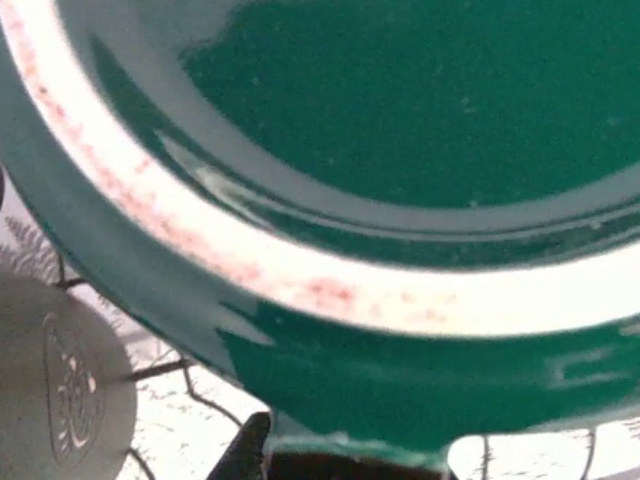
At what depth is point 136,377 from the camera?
0.232 meters

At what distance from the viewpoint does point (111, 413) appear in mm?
184

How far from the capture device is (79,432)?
15.8 centimetres

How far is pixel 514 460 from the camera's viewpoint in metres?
0.220

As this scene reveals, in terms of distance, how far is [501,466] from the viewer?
220 mm

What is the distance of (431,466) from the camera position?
0.070 metres

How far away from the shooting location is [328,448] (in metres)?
0.072

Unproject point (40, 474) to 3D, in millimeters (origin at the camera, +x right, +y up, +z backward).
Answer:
(-61, -51, -138)

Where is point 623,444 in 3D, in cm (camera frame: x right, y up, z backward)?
(10.5, -7.1, -22.0)

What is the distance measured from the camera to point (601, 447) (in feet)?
0.721

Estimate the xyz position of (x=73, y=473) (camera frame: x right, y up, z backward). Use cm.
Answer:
(-6.2, -5.8, -15.9)

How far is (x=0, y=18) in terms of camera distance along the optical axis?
0.083 meters
